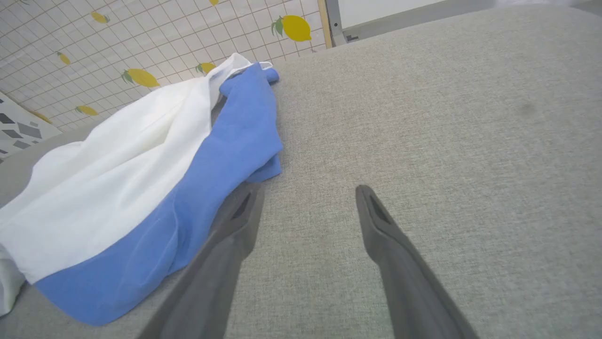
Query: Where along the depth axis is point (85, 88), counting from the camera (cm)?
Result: 83.0
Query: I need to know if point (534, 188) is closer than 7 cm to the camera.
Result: no
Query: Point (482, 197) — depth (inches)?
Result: 5.8
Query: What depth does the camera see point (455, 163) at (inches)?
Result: 6.5
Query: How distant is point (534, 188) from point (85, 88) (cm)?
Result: 120.9
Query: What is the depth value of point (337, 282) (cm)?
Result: 14.2
